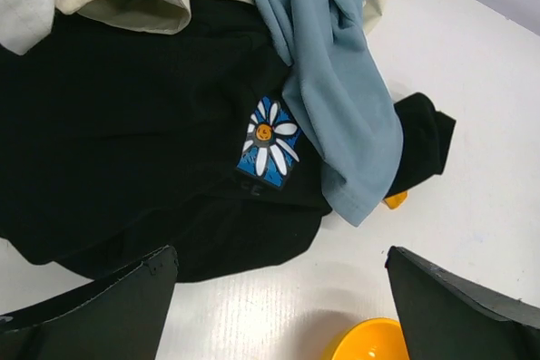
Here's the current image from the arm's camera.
Is the cloth at x=365, y=162 to be moved right or left in the image to line up with the gripper, which stays still?

left

so is the black garment at x=130, y=144 within 5.3 centimeters of the fingertips in a straight line or what?

nope

Looking at the picture, would you say the black garment at x=130, y=144 is left or right of the blue-grey garment at x=342, y=109?

left

Does moving the black garment at x=130, y=144 to where the cloth at x=365, y=162 is mean moving it farther from the camera or closer to the camera?

farther

